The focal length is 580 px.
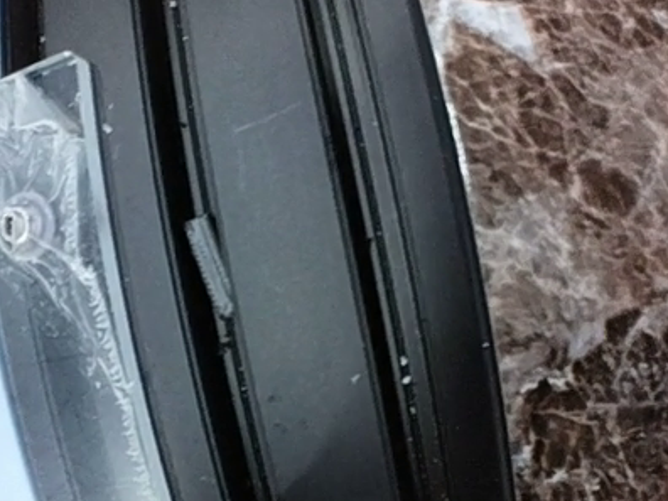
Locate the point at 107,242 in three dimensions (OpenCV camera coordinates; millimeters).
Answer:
(-39, -2, 94)

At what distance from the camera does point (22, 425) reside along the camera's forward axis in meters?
0.10

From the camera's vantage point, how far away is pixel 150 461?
9.2 centimetres

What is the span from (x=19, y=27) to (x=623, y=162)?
0.12 metres

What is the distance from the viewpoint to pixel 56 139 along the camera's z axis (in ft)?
0.30

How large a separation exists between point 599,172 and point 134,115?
79 mm

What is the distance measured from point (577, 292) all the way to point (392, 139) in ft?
0.12

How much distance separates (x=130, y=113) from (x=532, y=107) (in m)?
0.07

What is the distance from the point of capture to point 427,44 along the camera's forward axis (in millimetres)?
89

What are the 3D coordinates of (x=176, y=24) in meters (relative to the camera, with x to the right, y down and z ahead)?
(-0.028, -0.041, 0.096)

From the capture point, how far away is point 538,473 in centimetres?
8.6

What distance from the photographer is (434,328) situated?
0.09m

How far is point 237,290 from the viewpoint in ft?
0.30

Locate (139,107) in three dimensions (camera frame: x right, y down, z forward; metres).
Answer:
(-0.034, -0.025, 0.095)

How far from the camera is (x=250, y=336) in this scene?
3.64 inches

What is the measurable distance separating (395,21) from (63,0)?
6.4 centimetres

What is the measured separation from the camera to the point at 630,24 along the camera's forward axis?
8.5 cm

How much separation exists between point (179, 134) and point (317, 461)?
0.06m
